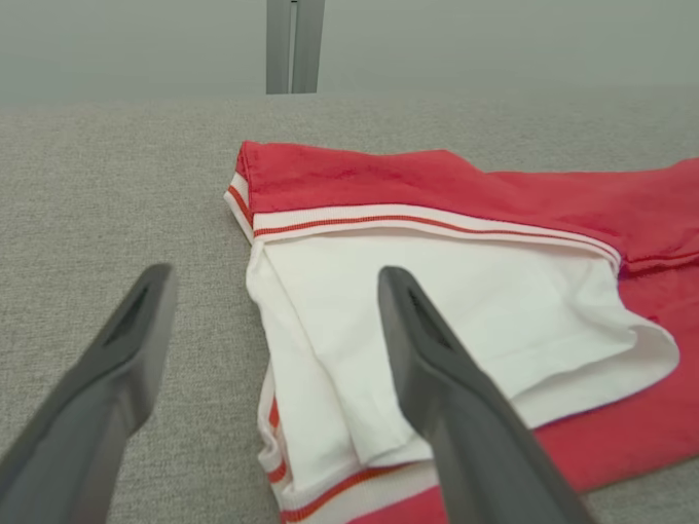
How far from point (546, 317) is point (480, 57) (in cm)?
68.4

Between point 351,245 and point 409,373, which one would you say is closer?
point 409,373

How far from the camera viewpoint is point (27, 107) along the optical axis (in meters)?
0.367

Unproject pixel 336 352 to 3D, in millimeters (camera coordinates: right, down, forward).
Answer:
(-5, 31, 174)

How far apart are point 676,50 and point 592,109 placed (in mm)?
579

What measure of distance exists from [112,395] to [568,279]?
188 millimetres

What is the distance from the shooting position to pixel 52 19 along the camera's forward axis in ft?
1.882

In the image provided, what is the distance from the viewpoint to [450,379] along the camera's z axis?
8.2cm

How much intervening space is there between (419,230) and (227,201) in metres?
0.096

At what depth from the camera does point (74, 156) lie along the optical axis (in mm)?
294

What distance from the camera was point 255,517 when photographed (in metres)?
0.156

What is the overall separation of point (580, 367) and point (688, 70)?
943 mm

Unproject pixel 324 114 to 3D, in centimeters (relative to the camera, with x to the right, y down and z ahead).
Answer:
(-1.9, -11.4, 38.6)

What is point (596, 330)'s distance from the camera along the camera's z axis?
19.0 centimetres

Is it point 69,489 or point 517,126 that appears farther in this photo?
point 517,126

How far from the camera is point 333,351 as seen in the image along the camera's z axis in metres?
0.174

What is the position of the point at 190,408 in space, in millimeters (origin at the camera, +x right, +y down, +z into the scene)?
(-58, 54, 177)

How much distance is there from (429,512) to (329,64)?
2.213ft

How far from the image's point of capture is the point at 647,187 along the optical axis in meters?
0.279

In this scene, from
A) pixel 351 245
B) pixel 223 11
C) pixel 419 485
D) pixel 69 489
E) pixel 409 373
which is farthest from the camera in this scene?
pixel 223 11

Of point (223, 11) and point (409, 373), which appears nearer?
point (409, 373)

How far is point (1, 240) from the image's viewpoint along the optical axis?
22.5 cm

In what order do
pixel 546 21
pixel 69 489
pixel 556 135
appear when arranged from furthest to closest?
pixel 546 21, pixel 556 135, pixel 69 489
